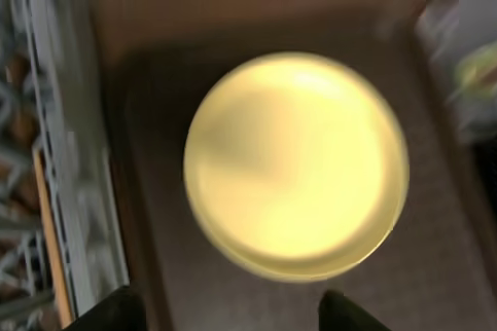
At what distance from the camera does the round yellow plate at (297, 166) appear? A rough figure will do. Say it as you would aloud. thirty centimetres
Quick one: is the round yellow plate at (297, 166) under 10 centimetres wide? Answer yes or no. no
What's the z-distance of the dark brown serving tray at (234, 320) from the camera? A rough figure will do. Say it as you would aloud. twenty-seven centimetres
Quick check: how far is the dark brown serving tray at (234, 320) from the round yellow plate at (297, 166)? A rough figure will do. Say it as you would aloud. fourteen centimetres
